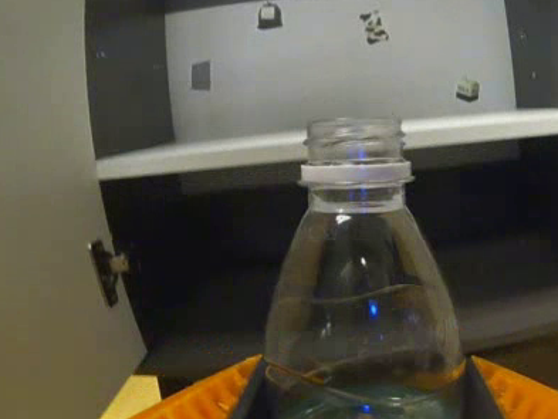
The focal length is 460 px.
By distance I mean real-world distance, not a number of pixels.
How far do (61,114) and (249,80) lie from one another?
32.3cm

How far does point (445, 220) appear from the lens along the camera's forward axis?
22.33 inches

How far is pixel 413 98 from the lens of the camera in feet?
1.86

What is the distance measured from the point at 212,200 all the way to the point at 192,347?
0.788 feet

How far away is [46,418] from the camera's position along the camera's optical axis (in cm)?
22.4

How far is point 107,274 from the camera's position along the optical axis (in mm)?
338

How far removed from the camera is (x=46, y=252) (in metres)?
0.27

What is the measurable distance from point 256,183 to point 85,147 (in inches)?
10.50

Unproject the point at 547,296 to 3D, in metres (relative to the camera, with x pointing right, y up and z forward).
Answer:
(0.250, -0.101, 0.372)

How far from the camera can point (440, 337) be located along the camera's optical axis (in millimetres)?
101

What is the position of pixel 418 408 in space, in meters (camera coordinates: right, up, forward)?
(0.031, -0.057, 0.099)

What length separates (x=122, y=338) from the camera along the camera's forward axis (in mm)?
350

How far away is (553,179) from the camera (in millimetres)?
451

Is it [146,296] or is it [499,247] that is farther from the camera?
[499,247]

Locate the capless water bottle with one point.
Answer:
(361,331)

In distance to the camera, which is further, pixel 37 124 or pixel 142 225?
pixel 142 225

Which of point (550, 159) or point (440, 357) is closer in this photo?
point (440, 357)

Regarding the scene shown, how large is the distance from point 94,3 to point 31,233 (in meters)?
0.25
